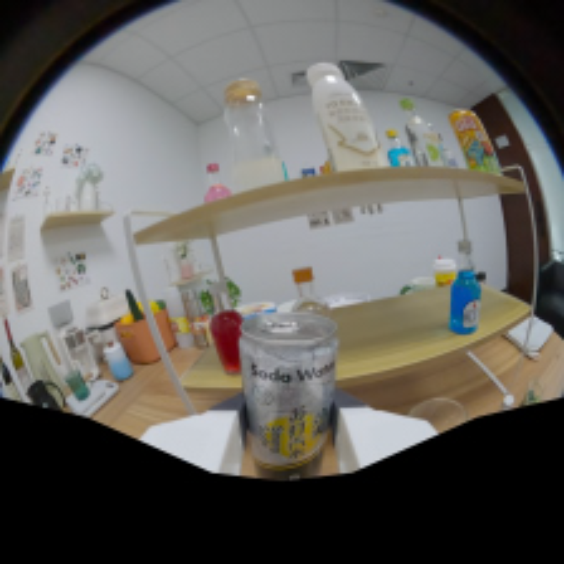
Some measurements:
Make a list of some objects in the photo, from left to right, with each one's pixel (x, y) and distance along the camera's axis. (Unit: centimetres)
1. light blue bottle: [114, 353]; 48.4 cm
2. orange basket: [137, 341]; 57.0 cm
3. pink bottle: [217, 190]; 28.6 cm
4. red bottle: [225, 328]; 20.8 cm
5. glass bottle with cork: [255, 159]; 16.4 cm
6. glass bottle with cork: [308, 300]; 19.6 cm
7. white milk bottle: [343, 119]; 14.3 cm
8. blue bottle: [399, 154]; 23.0 cm
9. blue bottle: [464, 290]; 16.5 cm

